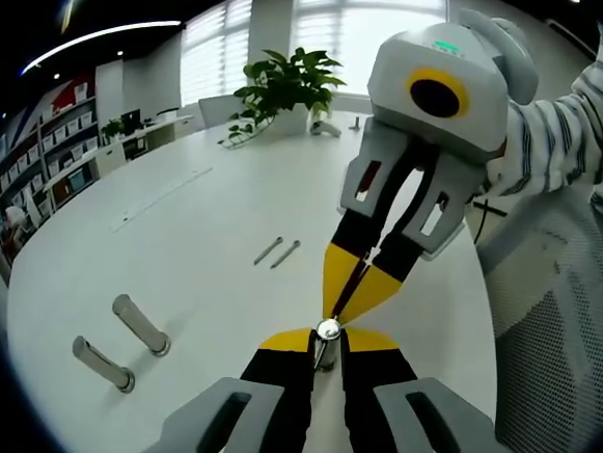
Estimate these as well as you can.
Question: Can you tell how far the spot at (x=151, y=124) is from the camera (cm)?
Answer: 264.4

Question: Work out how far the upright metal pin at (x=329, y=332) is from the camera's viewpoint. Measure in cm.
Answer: 11.1

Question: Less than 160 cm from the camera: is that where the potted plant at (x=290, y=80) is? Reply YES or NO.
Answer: YES.

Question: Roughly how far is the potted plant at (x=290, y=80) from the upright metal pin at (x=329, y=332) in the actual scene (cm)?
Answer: 81.5

